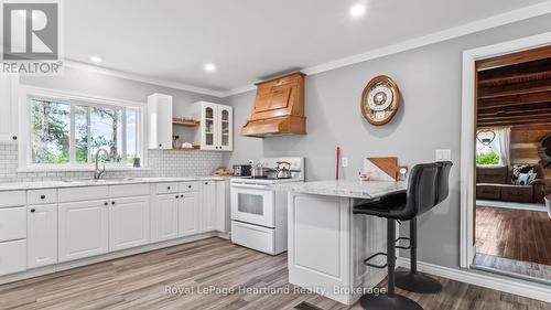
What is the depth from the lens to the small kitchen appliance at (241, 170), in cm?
447.3
